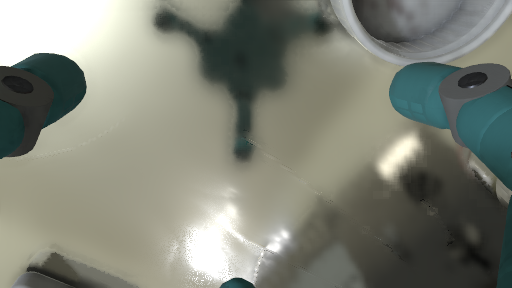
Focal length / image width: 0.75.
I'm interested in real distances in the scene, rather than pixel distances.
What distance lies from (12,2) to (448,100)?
0.236m

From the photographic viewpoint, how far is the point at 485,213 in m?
0.292

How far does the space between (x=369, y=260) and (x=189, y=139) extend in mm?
171

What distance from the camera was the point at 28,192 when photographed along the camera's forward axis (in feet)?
0.902

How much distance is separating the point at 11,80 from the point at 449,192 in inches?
10.95

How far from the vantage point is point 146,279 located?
0.309 m

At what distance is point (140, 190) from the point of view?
0.907 ft

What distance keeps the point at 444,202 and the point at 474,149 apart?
7.82 inches

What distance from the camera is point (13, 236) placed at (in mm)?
290

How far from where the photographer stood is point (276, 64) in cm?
24.3

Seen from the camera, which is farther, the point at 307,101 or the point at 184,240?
the point at 184,240

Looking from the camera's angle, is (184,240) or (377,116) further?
(184,240)

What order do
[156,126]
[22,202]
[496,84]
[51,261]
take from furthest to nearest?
[51,261] → [22,202] → [156,126] → [496,84]

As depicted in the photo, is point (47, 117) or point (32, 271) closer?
point (47, 117)

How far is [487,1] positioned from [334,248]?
0.194m

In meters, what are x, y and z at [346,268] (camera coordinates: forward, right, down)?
(0.310, 0.072, 0.100)

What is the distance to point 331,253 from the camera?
0.303 meters

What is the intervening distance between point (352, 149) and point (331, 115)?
0.030 metres

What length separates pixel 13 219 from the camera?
0.284 metres

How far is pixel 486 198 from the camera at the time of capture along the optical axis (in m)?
0.286

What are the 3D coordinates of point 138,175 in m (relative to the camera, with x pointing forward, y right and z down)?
(0.272, -0.082, 0.022)

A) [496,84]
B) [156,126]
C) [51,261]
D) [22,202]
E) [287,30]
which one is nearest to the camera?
[496,84]

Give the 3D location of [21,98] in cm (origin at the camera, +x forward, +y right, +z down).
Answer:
(10.9, -6.6, -1.3)
